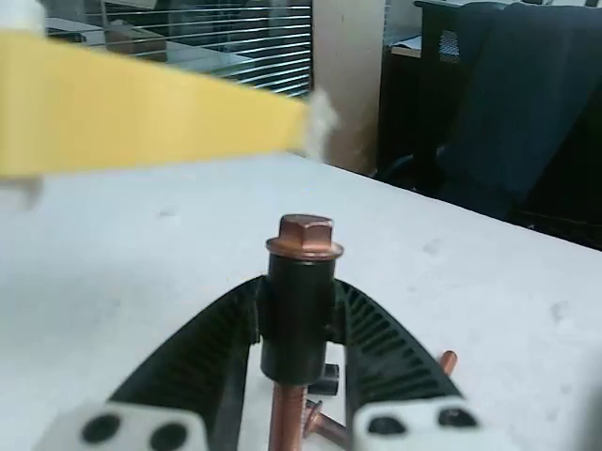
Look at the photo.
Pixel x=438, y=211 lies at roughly 44.2 cm from the camera.
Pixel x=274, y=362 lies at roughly 12.2 cm from the camera.
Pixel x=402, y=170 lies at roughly 68.4 cm from the camera.
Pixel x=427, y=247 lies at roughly 38.0 cm from the camera.
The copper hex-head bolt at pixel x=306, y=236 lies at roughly 11.6 cm from the camera.
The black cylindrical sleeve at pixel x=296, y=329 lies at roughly 11.6 cm from the camera.
